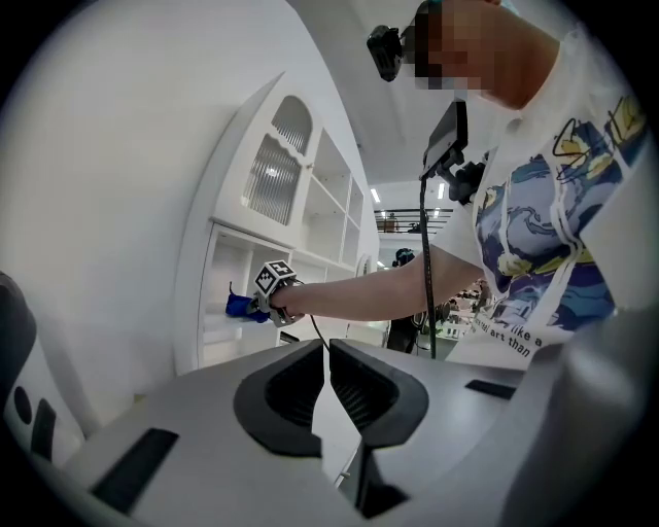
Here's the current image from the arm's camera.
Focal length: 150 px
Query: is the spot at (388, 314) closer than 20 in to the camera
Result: Yes
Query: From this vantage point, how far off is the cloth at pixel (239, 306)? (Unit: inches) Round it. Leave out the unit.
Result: 17
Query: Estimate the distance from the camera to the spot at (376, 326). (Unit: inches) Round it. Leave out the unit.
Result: 60
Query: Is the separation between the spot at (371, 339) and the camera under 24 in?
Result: No
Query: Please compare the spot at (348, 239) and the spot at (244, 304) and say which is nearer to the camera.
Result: spot at (244, 304)
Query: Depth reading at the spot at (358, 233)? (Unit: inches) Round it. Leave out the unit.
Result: 45
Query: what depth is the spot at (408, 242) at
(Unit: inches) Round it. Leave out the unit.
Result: 194
